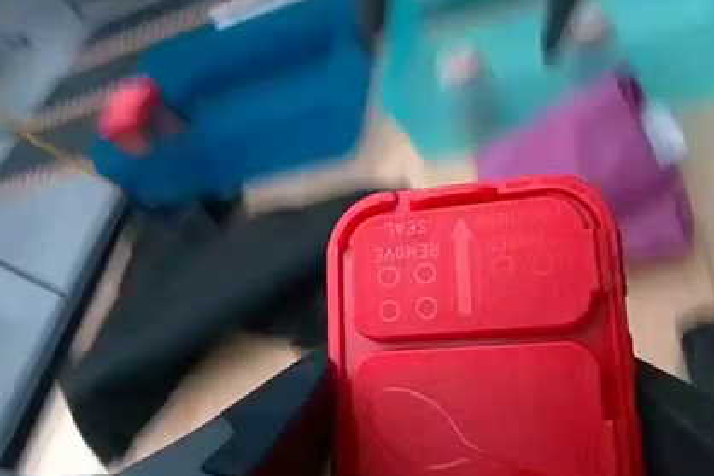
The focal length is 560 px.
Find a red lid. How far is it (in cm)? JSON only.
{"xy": [378, 277], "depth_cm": 9.0}
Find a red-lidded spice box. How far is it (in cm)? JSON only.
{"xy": [487, 379], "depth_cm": 8.3}
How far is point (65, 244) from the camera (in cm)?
227.0
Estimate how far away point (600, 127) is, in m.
0.313
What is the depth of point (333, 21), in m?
0.547
